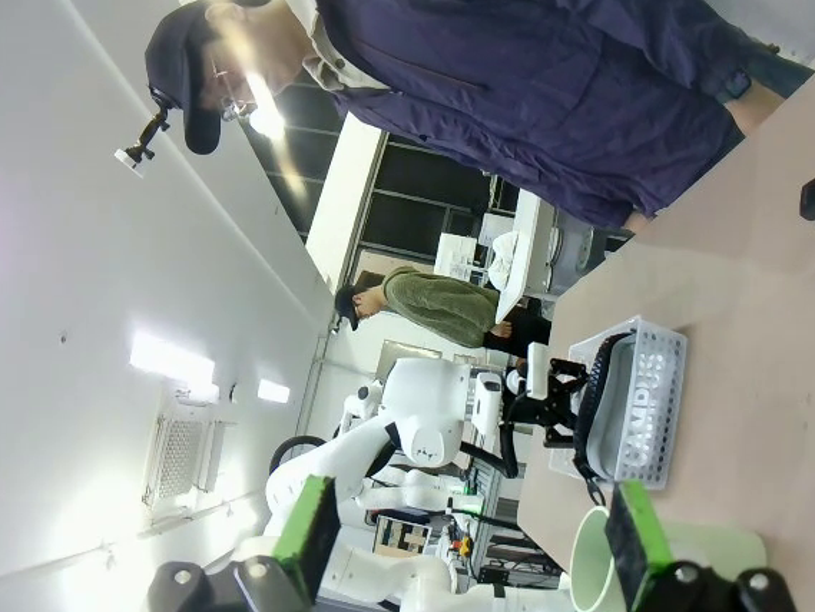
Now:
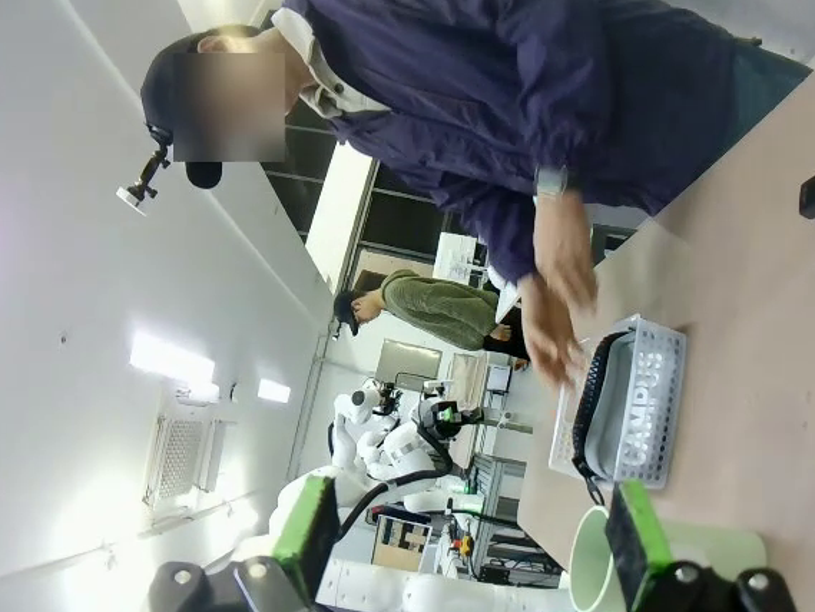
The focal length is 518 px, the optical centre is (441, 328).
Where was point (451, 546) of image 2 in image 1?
[451, 547]
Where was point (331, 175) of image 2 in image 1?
[331, 176]
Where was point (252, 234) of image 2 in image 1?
[252, 234]
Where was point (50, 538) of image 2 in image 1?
[50, 538]
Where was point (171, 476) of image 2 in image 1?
[171, 476]
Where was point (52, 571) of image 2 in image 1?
[50, 571]
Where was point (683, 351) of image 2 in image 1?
[684, 353]
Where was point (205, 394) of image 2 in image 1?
[205, 395]
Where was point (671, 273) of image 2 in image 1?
[671, 274]
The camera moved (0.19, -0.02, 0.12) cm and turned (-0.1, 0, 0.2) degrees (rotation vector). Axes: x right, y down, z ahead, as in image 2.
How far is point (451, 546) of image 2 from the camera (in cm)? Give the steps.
Same point in image 1: (451, 547)
Lens distortion: too large to triangulate
Estimated depth ≈ 281.7 cm
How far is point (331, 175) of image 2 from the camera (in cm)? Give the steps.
Same point in image 1: (331, 176)
Lens distortion: small
Without the rotation = (331, 176) rotated by (0.1, 0, -0.2) degrees = (330, 175)
Parallax in x = 330 − 331 = -1 px, too small to triangulate
Estimated depth ≈ 528.4 cm
